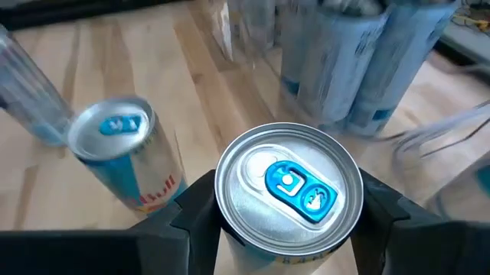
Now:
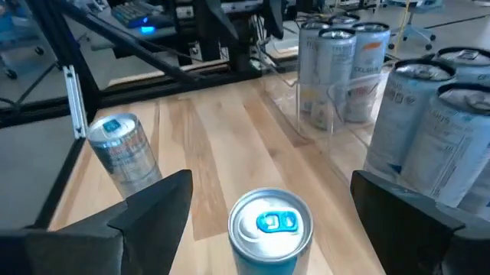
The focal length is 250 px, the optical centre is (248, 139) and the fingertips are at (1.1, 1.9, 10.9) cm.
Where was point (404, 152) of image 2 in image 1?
[299, 69]
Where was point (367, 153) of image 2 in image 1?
[279, 79]
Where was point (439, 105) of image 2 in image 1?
[318, 10]
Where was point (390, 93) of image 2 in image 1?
[289, 3]
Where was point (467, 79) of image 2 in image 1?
out of view
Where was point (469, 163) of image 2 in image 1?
[346, 71]
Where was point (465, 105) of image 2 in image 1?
[338, 7]
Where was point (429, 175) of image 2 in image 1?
[313, 88]
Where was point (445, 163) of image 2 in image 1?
[323, 73]
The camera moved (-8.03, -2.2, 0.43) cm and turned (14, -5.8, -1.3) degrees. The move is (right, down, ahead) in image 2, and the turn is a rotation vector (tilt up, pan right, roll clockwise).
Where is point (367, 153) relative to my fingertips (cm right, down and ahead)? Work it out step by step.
Same point in image 1: (279, 79)
Lens distortion: small
Without the rotation = (279, 79) rotated by (-14, 5.8, 1.3) degrees = (305, 142)
Disparity in x = 305 - 367 = -62 px
Pixels from centre = 305 - 248 = 57 px
Depth = (focal length * move right - pixels from centre * move ahead) / disparity = (250 * (-8.03) - 57 * 0.43) / (-62) = (-2007.5 - 24.51) / (-62) = -2032.01 / (-62) = 32.8 cm
Right of the camera ≈ 15.7 cm
Down from the camera ≈ 1.9 cm
Offset = (right, down, depth) - fingertips = (15.7, 1.9, 32.8) - (1.1, 1.9, 10.9) = (14.6, 0.0, 21.9) cm
Would closing now pinch that exact spot? no
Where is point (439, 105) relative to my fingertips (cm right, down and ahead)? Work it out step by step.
Same point in image 1: (318, 10)
Lens distortion: small
Without the rotation = (318, 10) rotated by (-14, 5.8, 1.3) degrees = (341, 79)
Disparity in x = 341 - 439 = -98 px
Pixels from centre = 341 - 248 = 93 px
Depth = (focal length * move right - pixels from centre * move ahead) / disparity = (250 * (-8.03) - 93 * 0.43) / (-98) = (-2007.5 - 39.99) / (-98) = -2047.49 / (-98) = 20.9 cm
Right of the camera ≈ 16.2 cm
Down from the camera ≈ -3.0 cm
Offset = (right, down, depth) - fingertips = (16.2, -3.0, 20.9) - (1.1, 1.9, 10.9) = (15.1, -4.9, 10.0) cm
Would closing now pinch that exact spot? no
